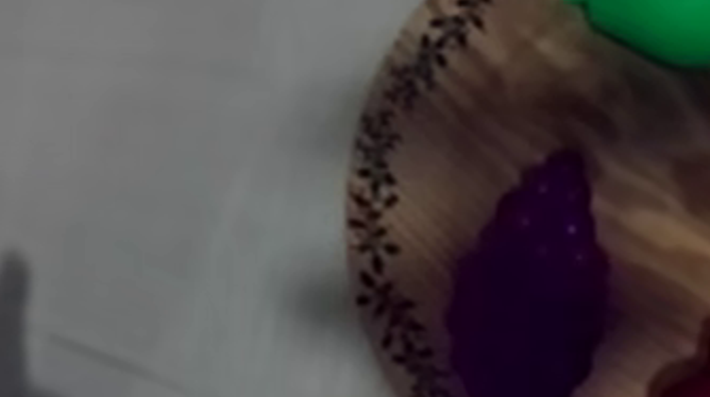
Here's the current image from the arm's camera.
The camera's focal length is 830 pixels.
measured distance point (664, 313) to the grapes near (528, 291) ... 0.065 m
farther target (point (664, 313), point (358, 351)) ... Point (358, 351)
the grapes near (528, 291) observed depth ... 0.313 m
point (623, 147) distance to camera ... 0.339 m
point (579, 319) z-depth ... 0.309 m
